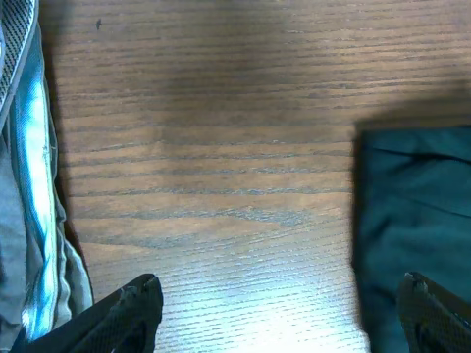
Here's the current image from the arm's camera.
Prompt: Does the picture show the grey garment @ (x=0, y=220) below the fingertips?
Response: No.

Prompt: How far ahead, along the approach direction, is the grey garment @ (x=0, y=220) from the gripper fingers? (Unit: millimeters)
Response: 67 millimeters.

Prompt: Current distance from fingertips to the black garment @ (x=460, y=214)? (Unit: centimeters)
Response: 19.3 centimeters.

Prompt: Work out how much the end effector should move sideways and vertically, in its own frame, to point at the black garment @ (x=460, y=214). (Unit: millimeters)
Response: 133 millimeters to the right and 56 millimeters down.

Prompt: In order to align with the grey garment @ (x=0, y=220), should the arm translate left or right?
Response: Left.

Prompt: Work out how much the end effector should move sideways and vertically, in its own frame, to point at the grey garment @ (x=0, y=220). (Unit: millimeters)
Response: 146 millimeters to the left and 20 millimeters down.

